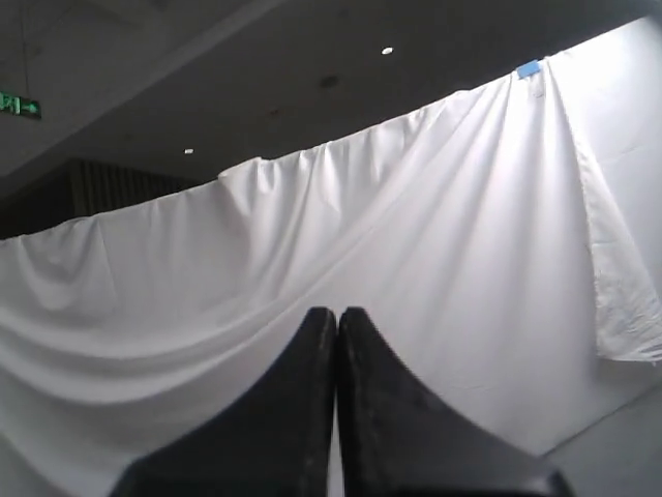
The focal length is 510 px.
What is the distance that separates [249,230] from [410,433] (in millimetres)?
1426

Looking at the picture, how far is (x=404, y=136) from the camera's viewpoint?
129.7 cm

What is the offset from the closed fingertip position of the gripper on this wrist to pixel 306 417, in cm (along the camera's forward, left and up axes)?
(-5.1, 0.5, 0.8)

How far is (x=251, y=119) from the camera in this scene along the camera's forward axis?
1958mm

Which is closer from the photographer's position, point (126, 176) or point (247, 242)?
point (247, 242)

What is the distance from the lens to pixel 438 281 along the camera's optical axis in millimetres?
1248

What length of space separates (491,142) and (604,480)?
30.56 inches

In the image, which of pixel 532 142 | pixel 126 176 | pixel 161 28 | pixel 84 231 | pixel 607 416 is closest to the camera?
pixel 607 416

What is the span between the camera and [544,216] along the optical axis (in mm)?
1160

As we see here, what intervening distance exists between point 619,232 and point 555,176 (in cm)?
17.6

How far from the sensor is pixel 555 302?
1.135 metres

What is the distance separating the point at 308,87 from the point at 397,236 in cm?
77.7

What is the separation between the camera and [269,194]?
1.478m

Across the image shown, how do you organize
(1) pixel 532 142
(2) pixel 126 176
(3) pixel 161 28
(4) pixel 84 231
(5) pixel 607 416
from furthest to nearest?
(2) pixel 126 176, (3) pixel 161 28, (4) pixel 84 231, (1) pixel 532 142, (5) pixel 607 416

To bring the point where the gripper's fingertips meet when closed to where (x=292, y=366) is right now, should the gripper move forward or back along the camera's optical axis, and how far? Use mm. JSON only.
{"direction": "back", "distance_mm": 33}

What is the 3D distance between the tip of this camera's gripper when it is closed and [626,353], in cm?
113.1

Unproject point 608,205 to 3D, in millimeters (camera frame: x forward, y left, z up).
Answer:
(1106, -599, 47)

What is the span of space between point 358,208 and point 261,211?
0.307 metres

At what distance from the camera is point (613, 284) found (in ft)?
3.558

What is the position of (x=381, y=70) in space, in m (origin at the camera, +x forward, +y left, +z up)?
(1.782, -0.178, 0.545)

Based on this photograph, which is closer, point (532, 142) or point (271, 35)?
point (532, 142)

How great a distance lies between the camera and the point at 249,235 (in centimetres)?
147.1

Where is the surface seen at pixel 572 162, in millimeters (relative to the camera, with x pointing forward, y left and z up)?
(1156, -545, 147)

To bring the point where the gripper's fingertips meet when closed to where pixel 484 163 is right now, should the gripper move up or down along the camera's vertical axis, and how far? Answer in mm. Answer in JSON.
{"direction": "up", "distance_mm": 189}

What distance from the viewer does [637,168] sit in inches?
43.43

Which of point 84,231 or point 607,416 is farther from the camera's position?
point 84,231

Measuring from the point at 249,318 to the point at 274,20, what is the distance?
848 mm
